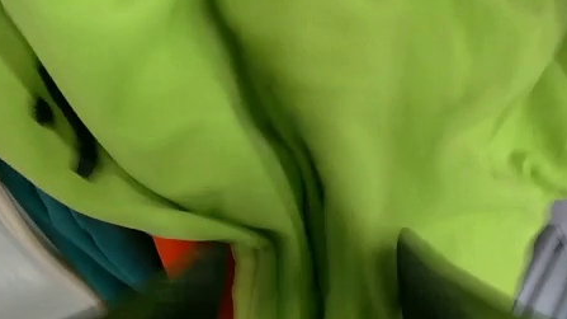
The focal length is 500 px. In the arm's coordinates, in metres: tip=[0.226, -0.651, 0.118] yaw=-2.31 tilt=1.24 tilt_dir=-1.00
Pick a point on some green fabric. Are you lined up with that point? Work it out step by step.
Green fabric: at (312, 64)
Going straight down, the gripper lands at: (296, 245)
Gap right in the image ≈ -0.008 m (as if seen from straight overhead; perspective puts the point's pixel right of the landing spot)
Gap up in the image ≈ 0.050 m
Image right, in the arm's axes = (cos(yaw), sin(yaw)) = (cos(-2.31), sin(-2.31)) = (-0.674, -0.739)
Image up, in the arm's axes = (-sin(yaw), cos(yaw)) = (0.739, -0.674)
Move = gap right * image right + gap up * image up = -0.008 * (-0.674, -0.739) + 0.050 * (0.739, -0.674) = (0.042, -0.028) m
Target = tip + move = (0.226, -0.651) + (0.042, -0.028) = (0.268, -0.679) m
Distance to move = sqrt(0.042^2 + (-0.028)^2) = 0.050 m
Lined up (within 0.02 m)? 0.050 >= 0.02, so no
